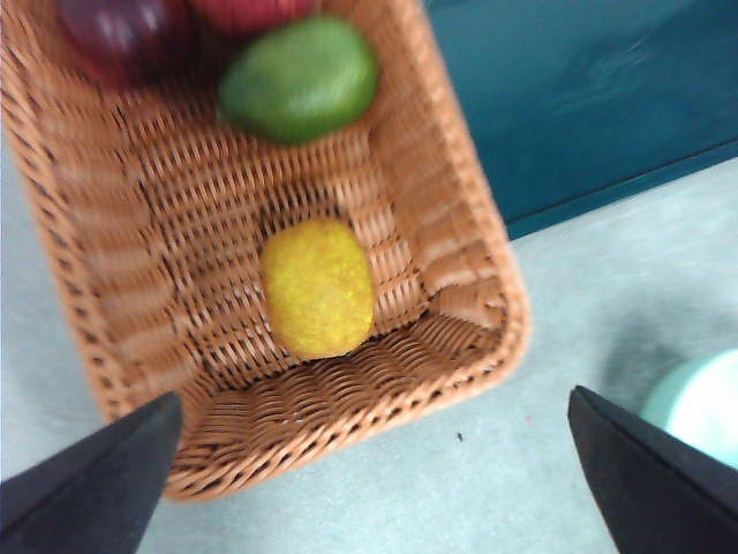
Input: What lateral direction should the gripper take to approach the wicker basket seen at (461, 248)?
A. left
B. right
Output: B
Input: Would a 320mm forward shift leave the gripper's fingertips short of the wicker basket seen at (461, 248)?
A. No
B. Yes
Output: A
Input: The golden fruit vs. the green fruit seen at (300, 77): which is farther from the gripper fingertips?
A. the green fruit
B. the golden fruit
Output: A
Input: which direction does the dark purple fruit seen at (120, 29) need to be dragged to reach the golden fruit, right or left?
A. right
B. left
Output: A
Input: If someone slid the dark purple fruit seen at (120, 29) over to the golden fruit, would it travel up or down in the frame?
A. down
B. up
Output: A
